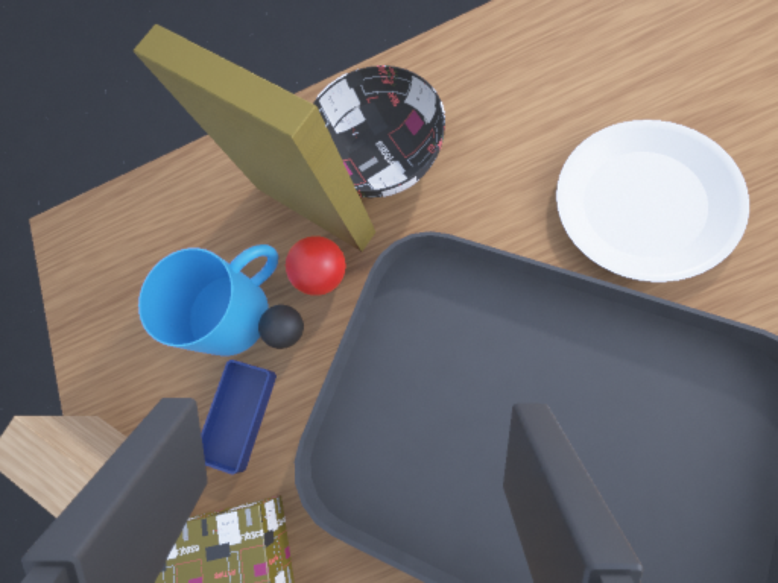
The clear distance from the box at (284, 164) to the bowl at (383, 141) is 0.7 centimetres.
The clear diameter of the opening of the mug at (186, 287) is 8.0 centimetres.
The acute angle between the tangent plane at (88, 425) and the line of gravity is 0°.
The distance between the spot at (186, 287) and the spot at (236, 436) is 14.5 centimetres.
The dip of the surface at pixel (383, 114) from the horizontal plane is 35°.
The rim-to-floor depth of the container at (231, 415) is 1.3 centimetres.
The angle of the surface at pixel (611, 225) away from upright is 90°.
